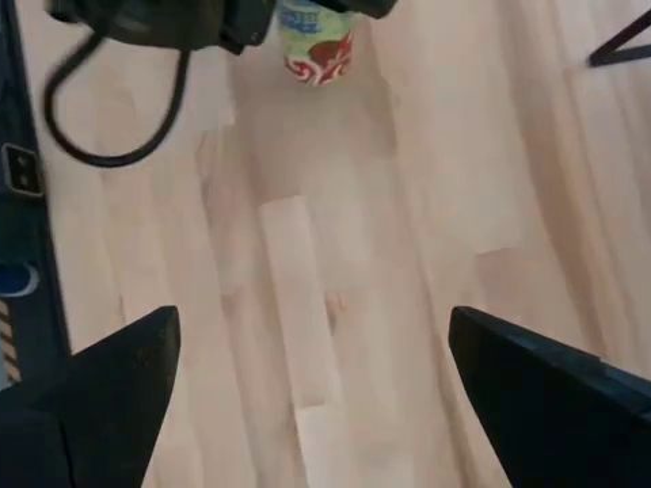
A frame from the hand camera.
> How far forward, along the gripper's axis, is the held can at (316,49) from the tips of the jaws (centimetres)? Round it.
about 28 cm
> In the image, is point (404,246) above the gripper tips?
yes
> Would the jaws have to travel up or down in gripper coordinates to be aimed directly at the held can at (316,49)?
up
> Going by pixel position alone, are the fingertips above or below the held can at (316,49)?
below
